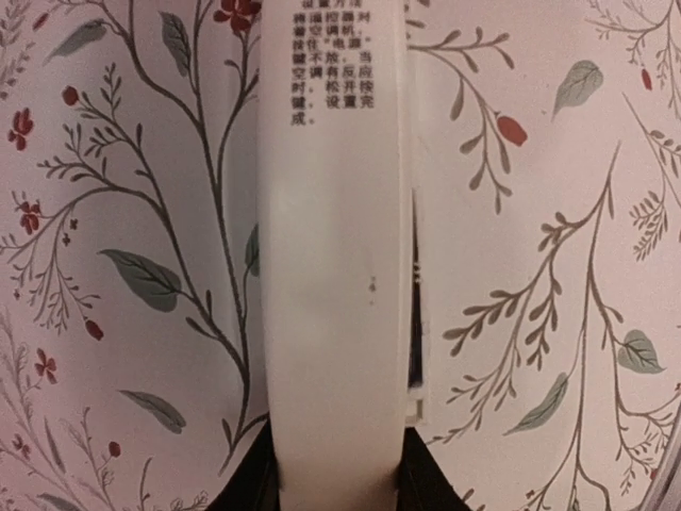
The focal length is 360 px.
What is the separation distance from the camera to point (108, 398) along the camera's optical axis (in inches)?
4.15

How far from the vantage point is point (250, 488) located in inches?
2.39

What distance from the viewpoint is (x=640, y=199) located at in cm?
9.5

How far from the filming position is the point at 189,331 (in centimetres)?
10.2

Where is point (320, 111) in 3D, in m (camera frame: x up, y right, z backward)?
(0.025, -0.003, -0.062)

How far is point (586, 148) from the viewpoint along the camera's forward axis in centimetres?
9.4

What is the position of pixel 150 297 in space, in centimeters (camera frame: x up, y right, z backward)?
(-1.5, -5.8, -10.2)

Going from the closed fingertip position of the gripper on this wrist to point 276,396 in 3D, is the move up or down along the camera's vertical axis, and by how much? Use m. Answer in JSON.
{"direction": "up", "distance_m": 0.023}

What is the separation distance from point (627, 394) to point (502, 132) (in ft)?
0.36

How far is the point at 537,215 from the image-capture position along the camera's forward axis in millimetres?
97

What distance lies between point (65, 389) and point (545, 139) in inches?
7.46

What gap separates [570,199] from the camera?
96mm

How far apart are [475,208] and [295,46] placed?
0.07 m

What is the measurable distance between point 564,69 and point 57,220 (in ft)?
0.58

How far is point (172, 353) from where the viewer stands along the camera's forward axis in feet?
0.34

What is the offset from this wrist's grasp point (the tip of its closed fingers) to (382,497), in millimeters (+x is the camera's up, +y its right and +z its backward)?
(-4, 10, 22)

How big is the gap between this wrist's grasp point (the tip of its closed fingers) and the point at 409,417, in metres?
0.02

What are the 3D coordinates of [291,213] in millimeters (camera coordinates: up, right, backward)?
(6, -8, -64)

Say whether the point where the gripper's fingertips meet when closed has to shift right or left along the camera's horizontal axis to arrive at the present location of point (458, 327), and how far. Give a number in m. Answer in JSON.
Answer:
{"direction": "right", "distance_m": 0.035}

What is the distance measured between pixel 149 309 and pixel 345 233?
74 millimetres

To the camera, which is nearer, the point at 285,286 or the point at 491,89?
the point at 285,286

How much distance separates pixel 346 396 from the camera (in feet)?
0.22

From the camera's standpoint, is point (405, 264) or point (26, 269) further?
point (26, 269)

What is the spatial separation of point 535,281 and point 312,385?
0.241 ft
